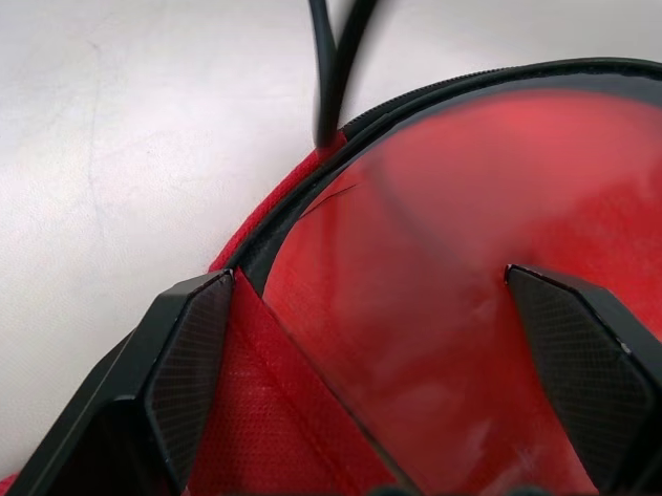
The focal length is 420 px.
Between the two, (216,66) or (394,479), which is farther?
(216,66)

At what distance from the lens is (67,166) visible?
127mm

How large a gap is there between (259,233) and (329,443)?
5.2 cm

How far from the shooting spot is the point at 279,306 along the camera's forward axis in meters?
0.099

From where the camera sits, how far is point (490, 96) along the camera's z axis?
0.126 meters

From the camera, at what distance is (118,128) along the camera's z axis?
0.442 ft

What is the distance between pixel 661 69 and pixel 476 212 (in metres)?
0.092

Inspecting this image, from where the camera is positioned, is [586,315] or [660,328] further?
[660,328]

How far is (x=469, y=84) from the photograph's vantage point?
0.419 feet

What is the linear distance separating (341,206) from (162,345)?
2.30 inches

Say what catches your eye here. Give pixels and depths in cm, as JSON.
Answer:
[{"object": "paddle", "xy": [477, 310], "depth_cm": 10.1}]

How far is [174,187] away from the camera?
12.5cm

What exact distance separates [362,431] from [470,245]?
0.053 m

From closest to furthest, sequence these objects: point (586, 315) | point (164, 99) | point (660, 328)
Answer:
point (586, 315)
point (660, 328)
point (164, 99)

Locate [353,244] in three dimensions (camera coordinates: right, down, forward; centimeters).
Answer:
(0.5, -0.1, 10.4)

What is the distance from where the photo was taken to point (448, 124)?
0.395ft

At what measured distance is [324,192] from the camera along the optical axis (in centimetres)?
11.0

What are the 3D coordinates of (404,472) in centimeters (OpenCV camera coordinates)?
(1.5, 4.6, 8.4)
